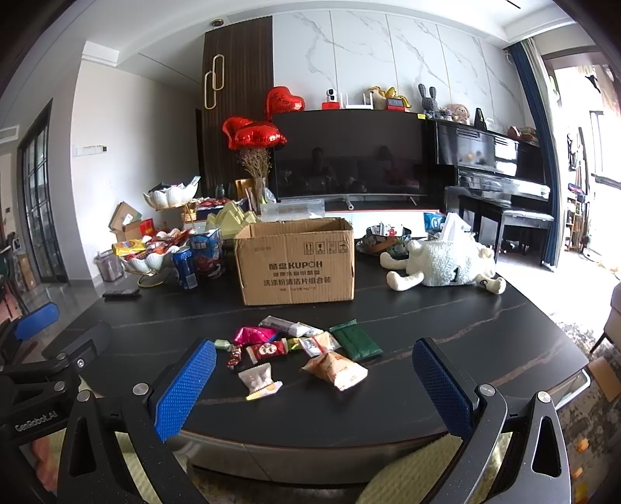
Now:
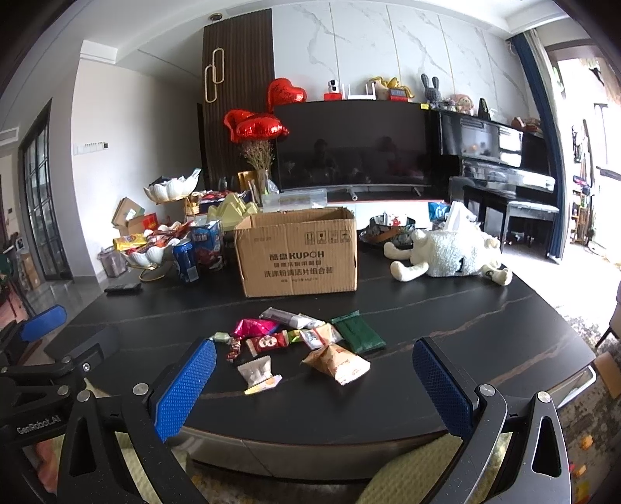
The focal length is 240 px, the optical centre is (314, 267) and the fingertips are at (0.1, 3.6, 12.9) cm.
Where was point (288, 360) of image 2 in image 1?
[288, 367]
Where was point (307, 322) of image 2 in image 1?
[306, 330]
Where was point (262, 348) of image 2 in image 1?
[262, 355]
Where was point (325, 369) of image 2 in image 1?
[324, 375]
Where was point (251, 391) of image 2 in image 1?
[252, 397]
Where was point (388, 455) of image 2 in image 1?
[386, 458]
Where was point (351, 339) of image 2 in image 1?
[349, 347]
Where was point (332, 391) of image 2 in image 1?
[331, 396]
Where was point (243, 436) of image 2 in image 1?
[243, 440]
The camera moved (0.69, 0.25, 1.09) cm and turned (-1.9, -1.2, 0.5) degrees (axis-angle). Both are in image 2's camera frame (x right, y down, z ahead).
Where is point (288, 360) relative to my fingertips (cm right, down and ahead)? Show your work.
Same point in image 1: (288, 367)
Lens distortion: small
Corrected for the turn = (288, 367) rotated by (1.9, 1.2, -0.5) degrees = (294, 358)
Parallax in x = 294 - 288 = 6 px, too small to triangulate
Depth ≈ 33.3 cm
Right of the camera ≈ -3.8 cm
Down from the camera ≈ 13.8 cm
From the fingertips = (right, down, depth) - fingertips = (-3.8, 13.8, 33.3) - (0.1, 3.6, 12.9) = (-3.9, 10.2, 20.4) cm
Is that point where the fingertips would close? no
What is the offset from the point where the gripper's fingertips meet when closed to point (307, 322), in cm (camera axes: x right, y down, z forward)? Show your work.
Same point in image 1: (306, 330)
Lens distortion: small
Corrected for the turn = (306, 330) rotated by (1.9, 1.2, -0.5) degrees = (312, 322)
Parallax in x = 312 - 307 = 5 px, too small to triangulate
Depth ≈ 38.6 cm
Right of the camera ≈ -1.0 cm
Down from the camera ≈ 9.1 cm
From the fingertips = (right, down, depth) - fingertips = (-1.0, 9.1, 38.6) - (0.1, 3.6, 12.9) = (-1.1, 5.5, 25.7) cm
Is that point where the fingertips would close? no
